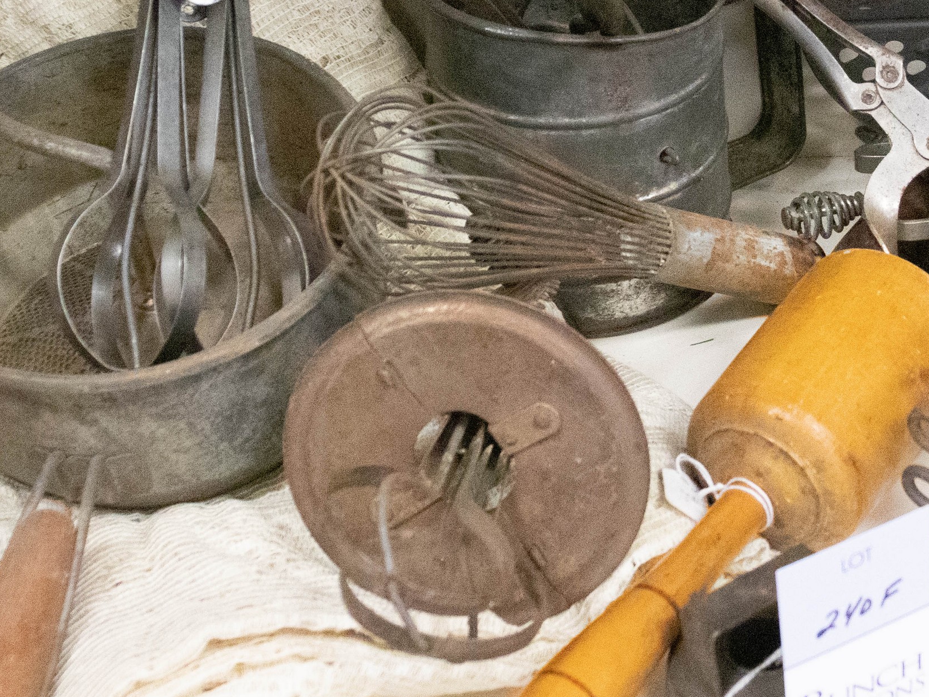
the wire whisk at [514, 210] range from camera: 29 in
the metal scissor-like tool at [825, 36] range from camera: 32 in
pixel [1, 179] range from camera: 31 in
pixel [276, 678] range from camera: 25 in
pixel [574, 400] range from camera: 24 in
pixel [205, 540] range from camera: 27 in
